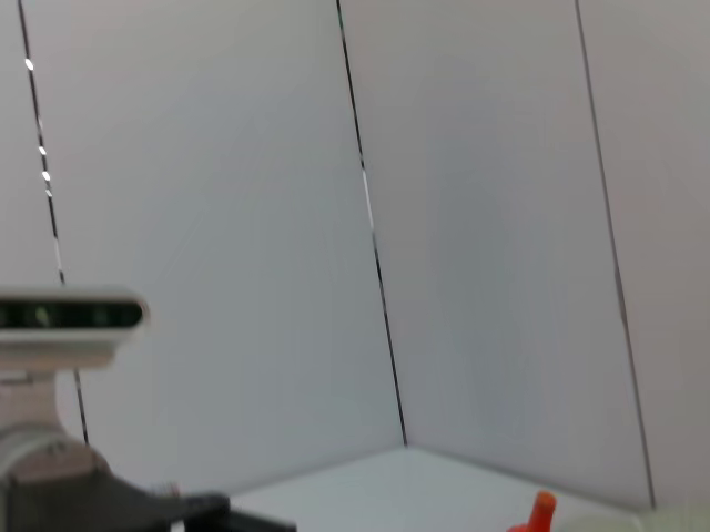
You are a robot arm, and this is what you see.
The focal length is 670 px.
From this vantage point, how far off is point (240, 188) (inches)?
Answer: roughly 33.6 inches
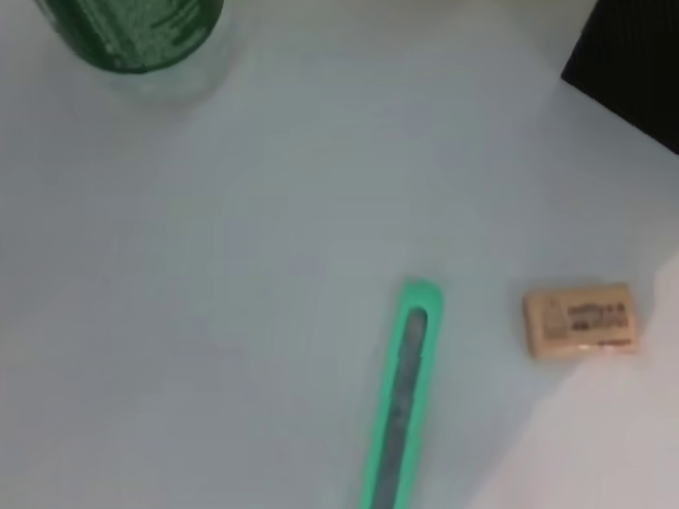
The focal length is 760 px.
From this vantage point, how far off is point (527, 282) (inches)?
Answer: roughly 10.3 inches
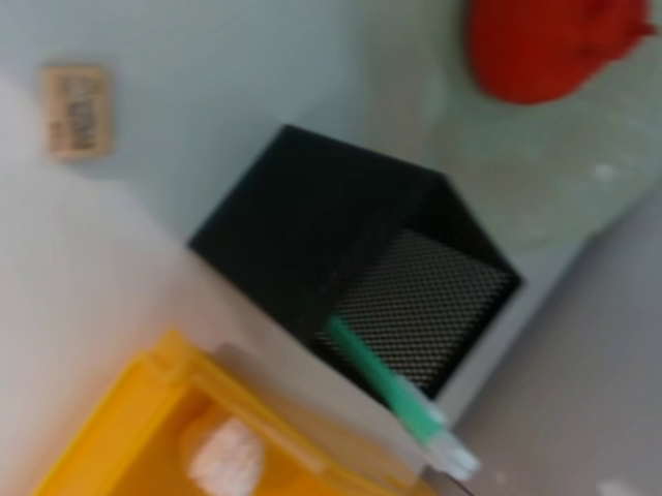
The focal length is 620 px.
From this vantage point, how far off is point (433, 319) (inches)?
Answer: roughly 10.2 inches
